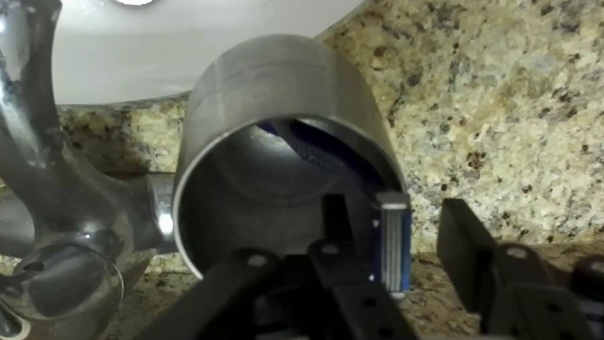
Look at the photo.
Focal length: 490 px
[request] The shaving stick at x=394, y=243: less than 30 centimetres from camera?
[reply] yes
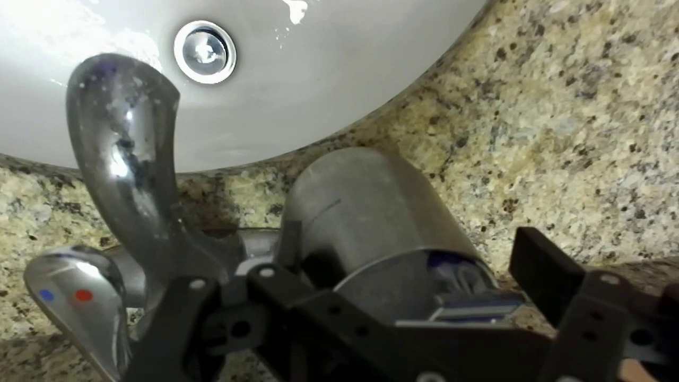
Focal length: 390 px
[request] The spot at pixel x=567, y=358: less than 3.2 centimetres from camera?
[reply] no
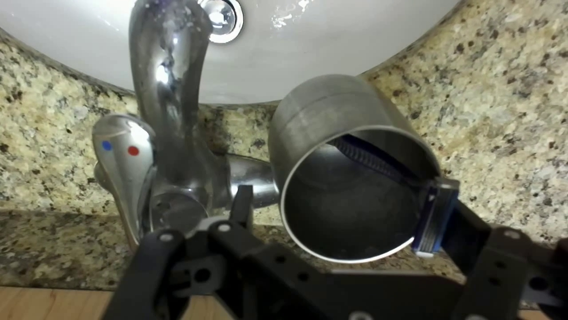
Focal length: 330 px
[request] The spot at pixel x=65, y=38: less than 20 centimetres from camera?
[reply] no
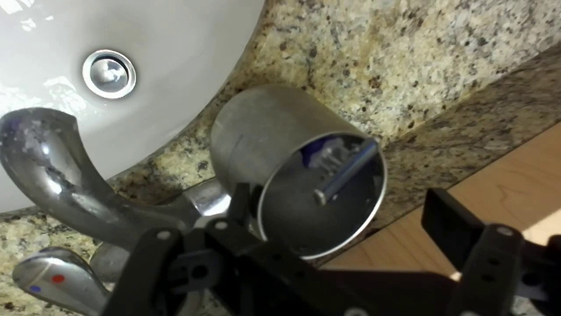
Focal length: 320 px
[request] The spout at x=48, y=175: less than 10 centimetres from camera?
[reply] no
